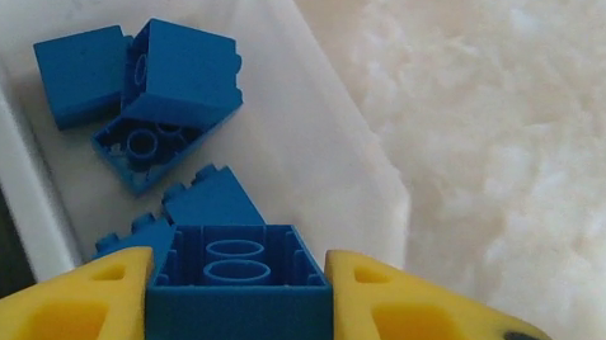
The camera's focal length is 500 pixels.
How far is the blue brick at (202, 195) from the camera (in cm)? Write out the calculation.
Actual span ≈ 3.4 cm
Endpoints: (164, 195), (247, 195)
Span in the image = 247 - 164 = 83 px
Distance = focal length * actual span / span in the image = 500 * 3.4 / 83 = 20.5 cm
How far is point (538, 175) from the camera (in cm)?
27.9
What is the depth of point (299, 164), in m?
0.226
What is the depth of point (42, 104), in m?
0.236
